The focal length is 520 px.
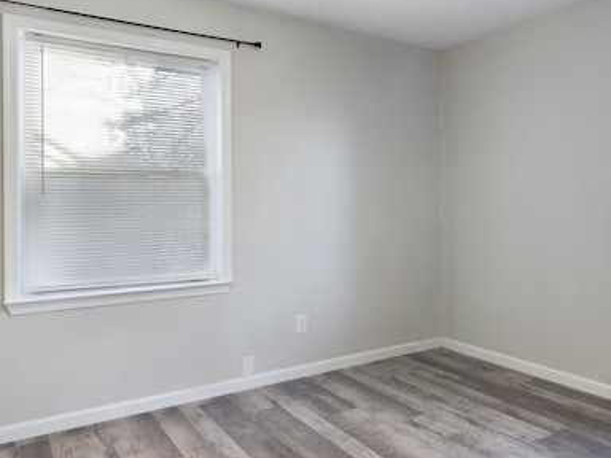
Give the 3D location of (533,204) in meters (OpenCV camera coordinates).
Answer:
(1.66, -0.18, 3.55)

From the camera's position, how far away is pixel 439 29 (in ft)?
12.5

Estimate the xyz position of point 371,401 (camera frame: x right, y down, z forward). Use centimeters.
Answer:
(43, 109, 328)

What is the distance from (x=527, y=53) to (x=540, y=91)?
12.4 inches

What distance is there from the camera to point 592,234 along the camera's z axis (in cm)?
315

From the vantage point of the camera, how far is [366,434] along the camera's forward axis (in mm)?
2808

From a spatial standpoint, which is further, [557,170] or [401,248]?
[401,248]

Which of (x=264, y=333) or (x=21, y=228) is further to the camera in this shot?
(x=264, y=333)

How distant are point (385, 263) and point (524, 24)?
210cm

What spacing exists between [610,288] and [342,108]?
2280 millimetres

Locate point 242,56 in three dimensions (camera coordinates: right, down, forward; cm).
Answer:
(-41, -116, 355)

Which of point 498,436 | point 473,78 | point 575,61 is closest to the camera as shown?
point 498,436

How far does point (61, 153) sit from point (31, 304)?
2.76ft

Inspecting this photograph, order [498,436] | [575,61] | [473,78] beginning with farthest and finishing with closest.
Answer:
1. [473,78]
2. [575,61]
3. [498,436]

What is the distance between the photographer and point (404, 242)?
426 centimetres

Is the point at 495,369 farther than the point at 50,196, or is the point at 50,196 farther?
the point at 495,369

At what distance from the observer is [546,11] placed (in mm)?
3360

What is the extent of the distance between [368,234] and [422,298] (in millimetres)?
794

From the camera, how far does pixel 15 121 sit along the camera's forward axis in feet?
9.81

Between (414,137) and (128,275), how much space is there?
243 centimetres

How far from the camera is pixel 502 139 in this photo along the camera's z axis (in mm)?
3790

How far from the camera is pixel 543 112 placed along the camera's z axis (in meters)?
3.45

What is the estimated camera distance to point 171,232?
3442 mm
